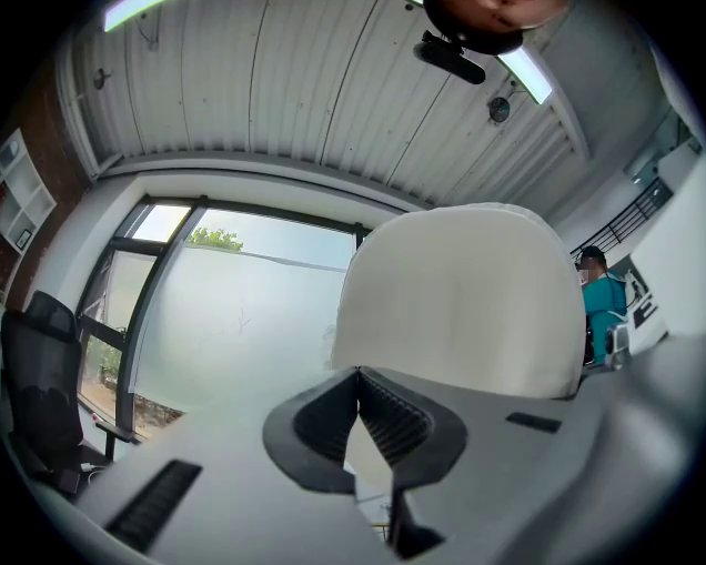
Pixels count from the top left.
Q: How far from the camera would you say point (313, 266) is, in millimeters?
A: 1382 mm, roughly.
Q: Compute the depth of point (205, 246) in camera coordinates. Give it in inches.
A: Looks like 45 in.
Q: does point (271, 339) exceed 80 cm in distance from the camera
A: Yes
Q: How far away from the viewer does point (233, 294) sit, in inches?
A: Roughly 42 in from the viewpoint.
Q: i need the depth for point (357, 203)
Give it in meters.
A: That's 1.49 m.
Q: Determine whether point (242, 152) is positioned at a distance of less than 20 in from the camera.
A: No
